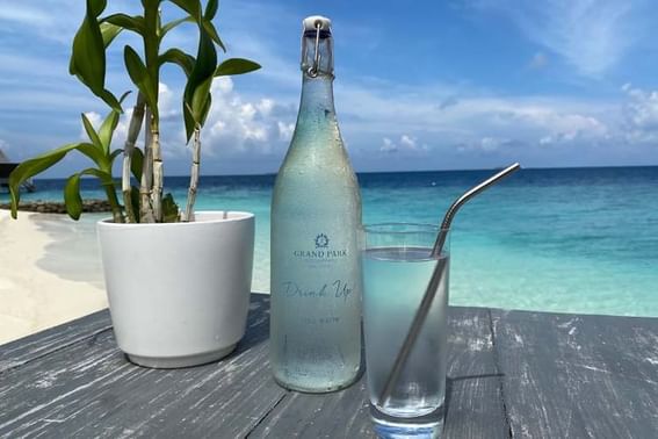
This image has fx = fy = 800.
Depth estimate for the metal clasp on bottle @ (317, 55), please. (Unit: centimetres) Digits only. 68.4
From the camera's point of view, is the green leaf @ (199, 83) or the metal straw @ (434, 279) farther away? green leaf
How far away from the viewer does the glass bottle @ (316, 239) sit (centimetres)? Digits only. 67.4
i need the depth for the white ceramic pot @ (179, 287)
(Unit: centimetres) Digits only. 73.3
